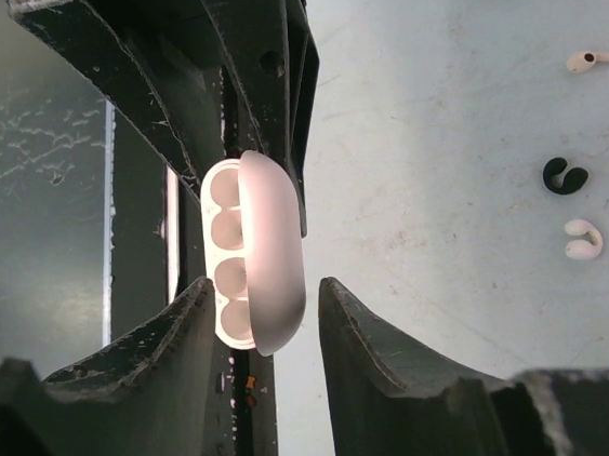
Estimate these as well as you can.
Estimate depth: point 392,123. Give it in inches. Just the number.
14.8
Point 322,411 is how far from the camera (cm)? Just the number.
35.0
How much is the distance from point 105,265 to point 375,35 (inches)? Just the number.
12.4
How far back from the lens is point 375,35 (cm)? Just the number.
39.4
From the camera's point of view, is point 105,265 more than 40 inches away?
No
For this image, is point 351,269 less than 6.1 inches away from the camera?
No
